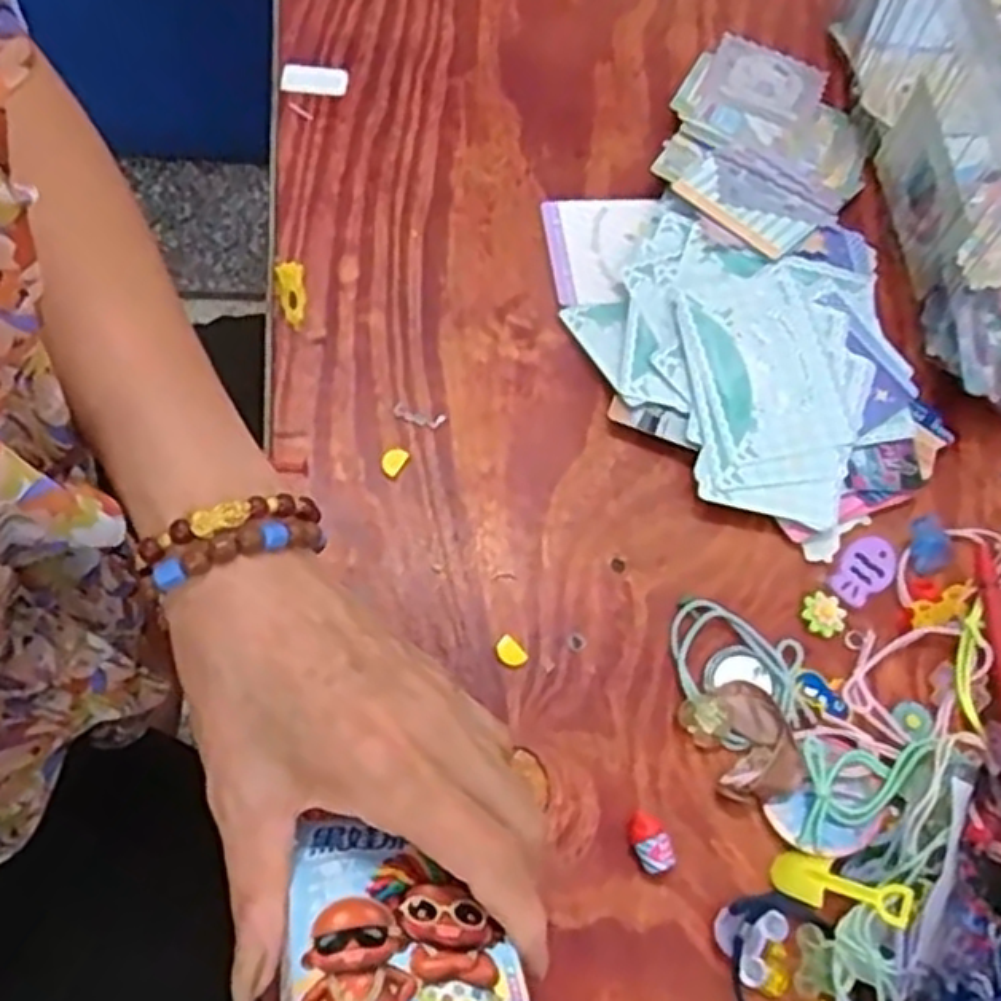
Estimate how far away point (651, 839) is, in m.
0.35
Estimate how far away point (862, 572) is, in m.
0.42
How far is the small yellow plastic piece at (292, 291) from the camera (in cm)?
43.7
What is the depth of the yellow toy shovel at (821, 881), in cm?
35.1
